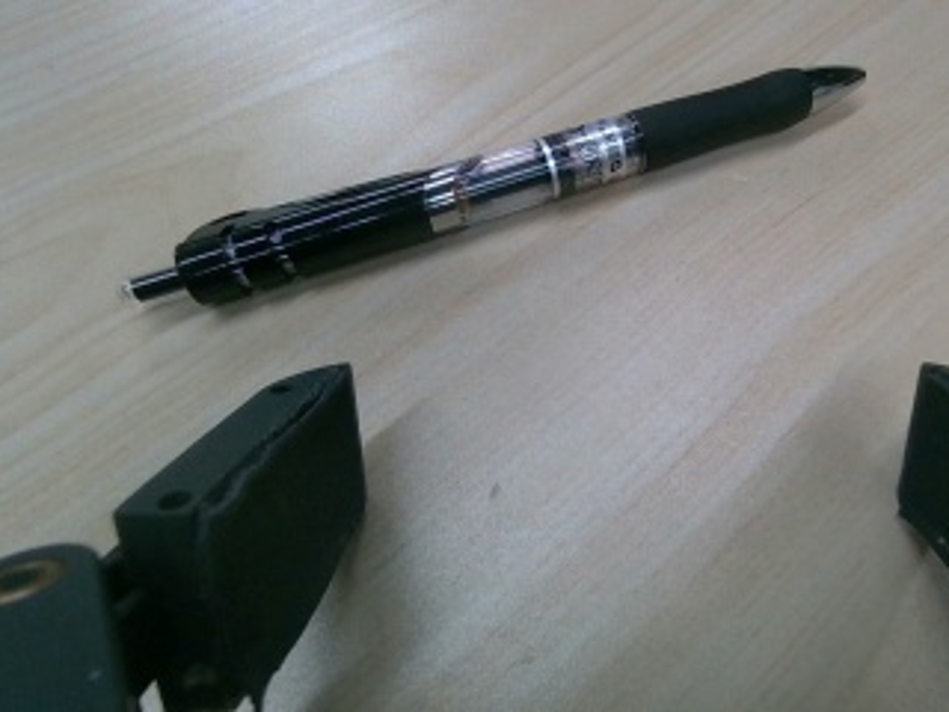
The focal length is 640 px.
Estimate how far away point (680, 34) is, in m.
0.156
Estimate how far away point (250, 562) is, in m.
0.063
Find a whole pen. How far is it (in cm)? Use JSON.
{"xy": [271, 244], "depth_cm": 11.5}
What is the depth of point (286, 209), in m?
0.119
